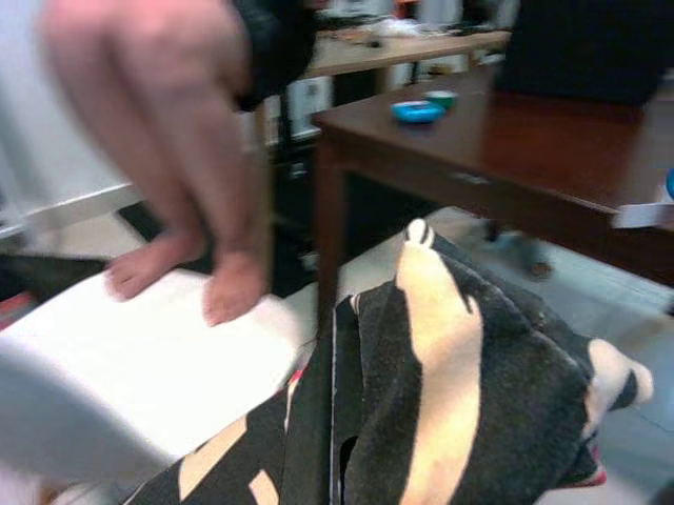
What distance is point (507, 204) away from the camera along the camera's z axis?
1.698 ft

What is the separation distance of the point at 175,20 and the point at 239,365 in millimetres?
470

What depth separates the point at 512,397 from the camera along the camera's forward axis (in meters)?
0.06

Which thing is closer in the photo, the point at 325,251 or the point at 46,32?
the point at 46,32

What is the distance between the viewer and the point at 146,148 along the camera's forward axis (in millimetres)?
664

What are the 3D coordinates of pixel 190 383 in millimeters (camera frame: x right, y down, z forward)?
(-203, 177, 575)

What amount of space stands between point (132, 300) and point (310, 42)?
577mm

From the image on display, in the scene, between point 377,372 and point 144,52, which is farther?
point 144,52

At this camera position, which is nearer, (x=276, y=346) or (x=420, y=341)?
(x=420, y=341)

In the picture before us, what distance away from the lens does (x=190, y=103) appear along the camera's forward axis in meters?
0.60

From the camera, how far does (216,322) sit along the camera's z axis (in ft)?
2.24

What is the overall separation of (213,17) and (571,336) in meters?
0.66

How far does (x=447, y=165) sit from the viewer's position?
0.56 meters

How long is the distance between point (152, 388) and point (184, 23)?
48.3 cm

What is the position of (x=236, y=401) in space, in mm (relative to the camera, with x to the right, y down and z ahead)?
(-135, 192, 552)

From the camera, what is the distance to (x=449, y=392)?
6.4 cm

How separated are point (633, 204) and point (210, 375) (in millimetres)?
555

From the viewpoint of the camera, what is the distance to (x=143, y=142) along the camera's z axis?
2.154 feet

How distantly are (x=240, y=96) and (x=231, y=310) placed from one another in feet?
1.16

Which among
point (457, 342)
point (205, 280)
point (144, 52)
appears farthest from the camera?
point (205, 280)

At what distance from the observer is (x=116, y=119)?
2.054ft

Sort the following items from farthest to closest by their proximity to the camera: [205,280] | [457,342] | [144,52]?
[205,280]
[144,52]
[457,342]

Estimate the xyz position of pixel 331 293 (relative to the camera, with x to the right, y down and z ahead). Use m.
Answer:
(-0.021, 0.083, 0.866)
